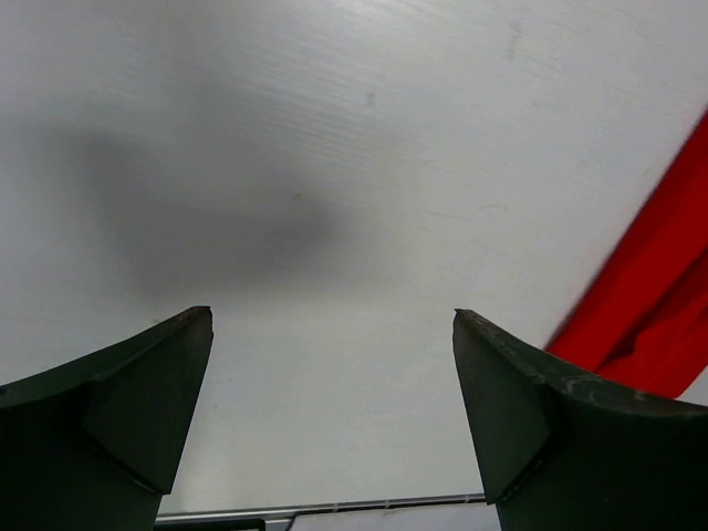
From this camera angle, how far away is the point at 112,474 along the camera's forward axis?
89 millimetres

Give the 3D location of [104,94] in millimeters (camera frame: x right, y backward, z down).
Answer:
(-89, -158, -64)

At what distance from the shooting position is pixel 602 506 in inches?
2.60

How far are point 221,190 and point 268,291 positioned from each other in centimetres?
6.2

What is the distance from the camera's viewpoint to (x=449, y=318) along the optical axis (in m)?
0.274

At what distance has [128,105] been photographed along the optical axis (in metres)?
0.162

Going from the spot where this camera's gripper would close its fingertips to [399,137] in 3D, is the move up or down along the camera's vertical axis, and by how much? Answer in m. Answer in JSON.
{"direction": "up", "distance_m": 0.076}

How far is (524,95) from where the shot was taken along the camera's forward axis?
195mm

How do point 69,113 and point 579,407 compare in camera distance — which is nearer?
point 579,407

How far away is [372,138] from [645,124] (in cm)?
14.4

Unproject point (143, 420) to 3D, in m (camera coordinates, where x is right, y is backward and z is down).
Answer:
(-0.048, -0.101, 0.036)

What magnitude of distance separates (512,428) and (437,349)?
0.197 meters

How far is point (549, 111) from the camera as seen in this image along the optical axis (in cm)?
20.2

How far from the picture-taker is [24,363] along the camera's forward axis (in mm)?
224

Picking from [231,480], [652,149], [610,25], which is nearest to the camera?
[610,25]

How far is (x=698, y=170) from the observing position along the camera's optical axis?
23.8 cm

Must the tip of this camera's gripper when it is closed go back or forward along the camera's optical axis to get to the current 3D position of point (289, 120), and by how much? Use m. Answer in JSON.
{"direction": "forward", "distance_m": 0.029}

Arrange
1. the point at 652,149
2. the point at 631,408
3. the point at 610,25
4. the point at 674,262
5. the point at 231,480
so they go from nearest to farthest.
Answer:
the point at 631,408 < the point at 610,25 < the point at 652,149 < the point at 674,262 < the point at 231,480

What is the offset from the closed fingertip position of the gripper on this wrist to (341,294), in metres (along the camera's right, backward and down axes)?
(0.003, -0.093, -0.003)

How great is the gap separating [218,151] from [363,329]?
135 mm

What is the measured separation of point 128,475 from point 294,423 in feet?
0.724

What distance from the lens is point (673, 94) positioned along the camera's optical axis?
21.1 cm

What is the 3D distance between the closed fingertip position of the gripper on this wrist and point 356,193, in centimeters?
7.8

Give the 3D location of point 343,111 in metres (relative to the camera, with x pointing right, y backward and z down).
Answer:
(-0.001, -0.181, -0.066)

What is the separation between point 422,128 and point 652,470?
6.49 inches

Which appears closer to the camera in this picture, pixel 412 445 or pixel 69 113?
pixel 69 113

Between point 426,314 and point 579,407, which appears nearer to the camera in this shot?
point 579,407
